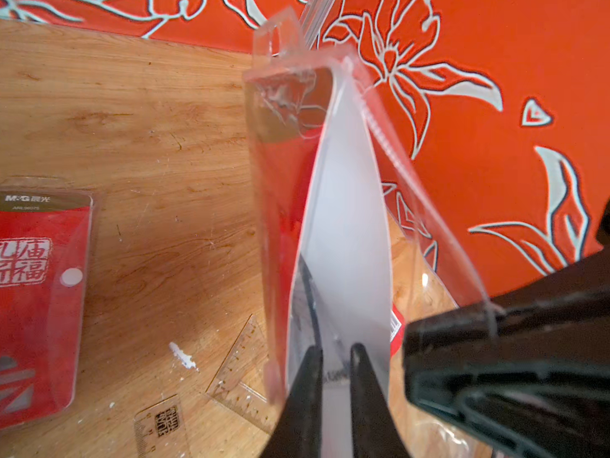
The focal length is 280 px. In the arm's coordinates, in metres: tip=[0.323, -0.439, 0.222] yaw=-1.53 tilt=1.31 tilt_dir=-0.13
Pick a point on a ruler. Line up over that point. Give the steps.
Ruler: pixel (160, 434)
Going straight down, the gripper lands at: (197, 439)
Gap right in the image ≈ -0.027 m
Gap up in the image ≈ 0.001 m
Image right, in the arm's axes = (cos(yaw), sin(yaw)) = (cos(-1.53), sin(-1.53)) = (0.041, -0.999)
Image up, in the arm's axes = (-sin(yaw), cos(yaw)) = (0.999, 0.041)
Move = gap right × image right + gap up × image up = -0.027 × (0.041, -0.999) + 0.001 × (0.999, 0.041) = (0.000, 0.027) m
Target = tip + move = (0.323, -0.439) + (0.000, 0.027) = (0.323, -0.412) m
Length of the move = √(0.000² + 0.027²) = 0.027 m
Lined up already (within 0.02 m)? 0.027 ≥ 0.02, so no
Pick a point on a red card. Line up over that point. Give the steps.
Red card: pixel (7, 284)
Going straight down, the gripper lands at: (197, 439)
Gap right in the image ≈ -0.157 m
Gap up in the image ≈ 0.070 m
Image right, in the arm's axes = (cos(yaw), sin(yaw)) = (cos(-1.53), sin(-1.53)) = (0.041, -0.999)
Image up, in the arm's axes = (-sin(yaw), cos(yaw)) = (0.999, 0.041)
Move = gap right × image right + gap up × image up = -0.157 × (0.041, -0.999) + 0.070 × (0.999, 0.041) = (0.063, 0.160) m
Target = tip + move = (0.323, -0.439) + (0.063, 0.160) = (0.386, -0.279) m
Length of the move = √(0.063² + 0.160²) = 0.172 m
Lined up already (within 0.02 m)? 0.172 ≥ 0.02, so no
